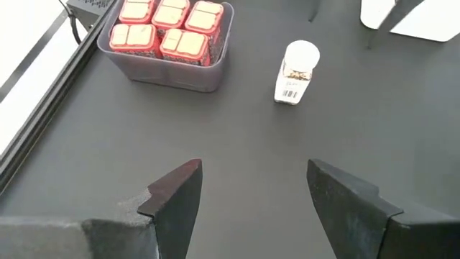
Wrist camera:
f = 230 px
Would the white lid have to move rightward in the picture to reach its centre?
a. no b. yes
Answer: a. no
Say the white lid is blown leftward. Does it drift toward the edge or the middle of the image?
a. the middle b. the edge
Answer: a. the middle
